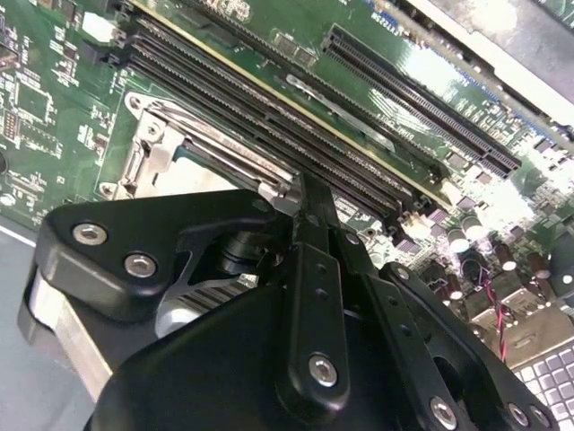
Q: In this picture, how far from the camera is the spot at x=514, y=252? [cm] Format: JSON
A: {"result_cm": 17.2}
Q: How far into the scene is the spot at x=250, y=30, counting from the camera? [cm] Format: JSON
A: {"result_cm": 13.5}
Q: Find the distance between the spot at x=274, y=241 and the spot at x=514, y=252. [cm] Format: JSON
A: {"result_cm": 13.0}
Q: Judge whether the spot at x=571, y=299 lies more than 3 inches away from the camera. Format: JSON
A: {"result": true}
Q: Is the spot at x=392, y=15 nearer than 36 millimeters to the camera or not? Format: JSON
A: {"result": false}
